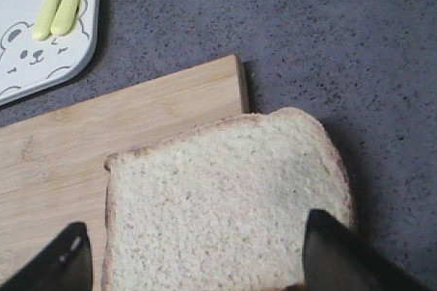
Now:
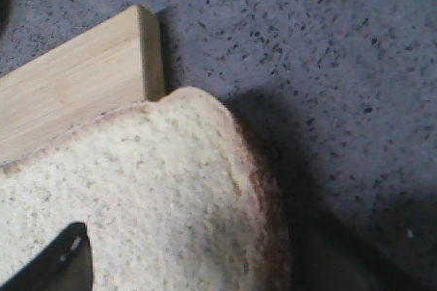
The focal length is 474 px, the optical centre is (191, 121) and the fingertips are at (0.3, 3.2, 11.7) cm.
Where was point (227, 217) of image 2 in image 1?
[321, 186]
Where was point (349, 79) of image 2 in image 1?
[388, 119]
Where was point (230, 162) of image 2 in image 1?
[321, 154]
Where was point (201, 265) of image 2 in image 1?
[302, 213]
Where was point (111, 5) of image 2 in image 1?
[202, 53]
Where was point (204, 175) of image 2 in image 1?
[303, 161]
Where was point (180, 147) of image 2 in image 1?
[285, 143]
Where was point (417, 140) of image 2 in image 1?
[433, 158]
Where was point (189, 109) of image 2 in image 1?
[290, 121]
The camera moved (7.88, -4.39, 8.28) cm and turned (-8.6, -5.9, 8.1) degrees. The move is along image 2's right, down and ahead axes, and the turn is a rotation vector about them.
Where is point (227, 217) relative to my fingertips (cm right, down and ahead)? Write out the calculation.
Match in image 1: (321, 186)
Lens distortion: small
Without the rotation = (321, 186) rotated by (8.6, 5.9, -8.1) degrees = (377, 93)
Parallax in x = 377 - 227 = 150 px
Pixels from centre = 377 - 191 = 186 px
Depth = (focal length * move right - pixels from centre * move ahead) / parallax = (474 * 7.88 - 186 * 8.28) / 150 = (3735.12 - 1540.08) / 150 = 2195.04 / 150 = 14.6 cm
Right of the camera = (x - centre x) * depth / focal length = (227 - 191) * 14.6 / 474 = 1.1 cm
Down from the camera = (y - centre y) * depth / focal length = (217 - 121) * 14.6 / 474 = 3.0 cm
From the fingertips = (right, down, depth) - fingertips = (1.1, 3.0, 14.6) - (0.3, 3.2, 11.7) = (0.8, -0.2, 2.9) cm
Would the fingertips close on that exact spot? no
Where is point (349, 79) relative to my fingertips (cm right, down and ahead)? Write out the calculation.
Match in image 1: (388, 119)
Lens distortion: small
Without the rotation = (388, 119) rotated by (8.6, 5.9, -8.1) degrees = (444, 12)
Parallax in x = 444 - 349 = 95 px
Pixels from centre = 444 - 191 = 253 px
Depth = (focal length * move right - pixels from centre * move ahead) / parallax = (474 * 7.88 - 253 * 8.28) / 95 = (3735.12 - 2094.84) / 95 = 1640.28 / 95 = 17.3 cm
Right of the camera = (x - centre x) * depth / focal length = (349 - 191) * 17.3 / 474 = 5.8 cm
Down from the camera = (y - centre y) * depth / focal length = (79 - 121) * 17.3 / 474 = -1.5 cm
From the fingertips = (right, down, depth) - fingertips = (5.8, -1.5, 17.3) - (0.3, 3.2, 11.7) = (5.5, -4.7, 5.6) cm
Would the fingertips close on that exact spot? no
